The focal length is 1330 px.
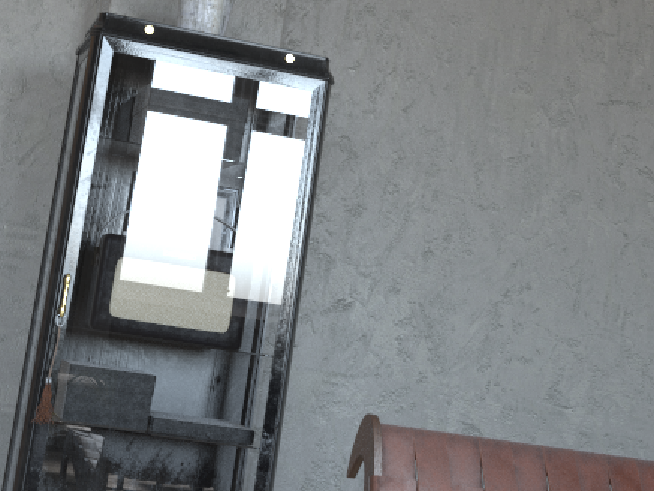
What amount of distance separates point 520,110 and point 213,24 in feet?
3.86

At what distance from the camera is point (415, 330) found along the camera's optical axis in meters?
3.79

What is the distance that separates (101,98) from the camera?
291cm

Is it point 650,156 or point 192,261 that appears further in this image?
point 650,156

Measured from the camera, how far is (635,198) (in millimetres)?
4010

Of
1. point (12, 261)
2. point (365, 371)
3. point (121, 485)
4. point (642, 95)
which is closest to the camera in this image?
point (121, 485)

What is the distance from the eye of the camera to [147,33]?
2.95m

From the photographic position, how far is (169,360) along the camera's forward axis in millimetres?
2946

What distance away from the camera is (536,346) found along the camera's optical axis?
3898mm

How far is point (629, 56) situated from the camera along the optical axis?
4021 mm

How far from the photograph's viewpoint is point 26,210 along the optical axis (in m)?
3.46

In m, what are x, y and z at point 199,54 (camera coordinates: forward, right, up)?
(2.98, -0.29, 0.43)

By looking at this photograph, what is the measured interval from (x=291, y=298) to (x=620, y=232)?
1361 mm

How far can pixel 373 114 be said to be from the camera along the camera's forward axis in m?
3.77

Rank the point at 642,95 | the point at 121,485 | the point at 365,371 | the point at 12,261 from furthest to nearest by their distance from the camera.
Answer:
the point at 642,95, the point at 365,371, the point at 12,261, the point at 121,485

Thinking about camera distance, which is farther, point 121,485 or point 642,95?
point 642,95

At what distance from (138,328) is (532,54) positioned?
5.30 feet

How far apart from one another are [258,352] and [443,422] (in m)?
0.97

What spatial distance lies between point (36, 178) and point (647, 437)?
1927 mm

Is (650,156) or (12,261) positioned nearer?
(12,261)

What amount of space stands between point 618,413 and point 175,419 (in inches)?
61.8

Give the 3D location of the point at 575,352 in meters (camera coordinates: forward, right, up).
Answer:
(3.93, 0.72, -0.31)

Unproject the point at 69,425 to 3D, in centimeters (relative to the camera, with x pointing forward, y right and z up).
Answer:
(287, -55, -39)
